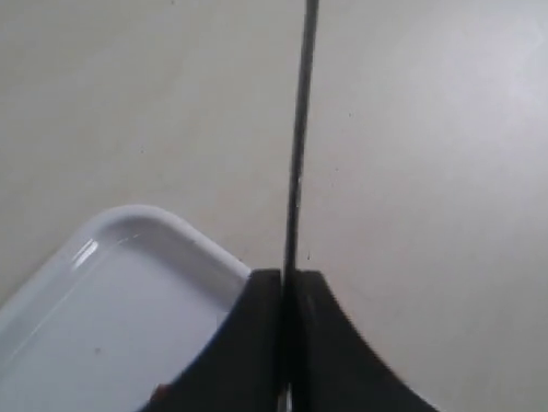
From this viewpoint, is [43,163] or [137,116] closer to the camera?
[43,163]

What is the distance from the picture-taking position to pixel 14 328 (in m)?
0.231

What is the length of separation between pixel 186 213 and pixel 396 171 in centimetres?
12.3

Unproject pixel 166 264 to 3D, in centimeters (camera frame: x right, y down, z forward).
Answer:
(-5.1, 2.7, 25.8)

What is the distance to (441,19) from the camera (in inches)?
14.78

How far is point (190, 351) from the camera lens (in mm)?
244

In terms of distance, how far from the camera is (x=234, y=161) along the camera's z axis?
29.2cm

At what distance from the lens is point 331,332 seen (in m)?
0.090

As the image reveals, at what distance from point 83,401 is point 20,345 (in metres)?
0.035

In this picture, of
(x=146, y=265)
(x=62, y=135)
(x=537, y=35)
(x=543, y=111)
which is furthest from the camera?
(x=537, y=35)

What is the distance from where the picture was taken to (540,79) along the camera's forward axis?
369 millimetres

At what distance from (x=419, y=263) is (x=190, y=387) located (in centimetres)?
23.1

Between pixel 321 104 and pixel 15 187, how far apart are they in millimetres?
171

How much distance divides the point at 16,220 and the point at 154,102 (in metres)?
0.093

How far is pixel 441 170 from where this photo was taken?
0.318 m

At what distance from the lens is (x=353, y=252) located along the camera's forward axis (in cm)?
28.3

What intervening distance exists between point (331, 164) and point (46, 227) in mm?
151

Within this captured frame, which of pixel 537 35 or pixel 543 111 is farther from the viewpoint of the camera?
pixel 537 35

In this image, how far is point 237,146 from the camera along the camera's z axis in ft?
0.973

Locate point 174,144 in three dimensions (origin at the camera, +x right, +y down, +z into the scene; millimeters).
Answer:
(-54, -33, 289)

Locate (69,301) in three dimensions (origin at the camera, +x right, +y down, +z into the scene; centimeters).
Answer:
(-8.9, 4.1, 24.2)

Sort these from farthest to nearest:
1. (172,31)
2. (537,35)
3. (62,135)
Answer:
(537,35)
(172,31)
(62,135)

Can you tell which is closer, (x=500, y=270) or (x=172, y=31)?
(x=500, y=270)
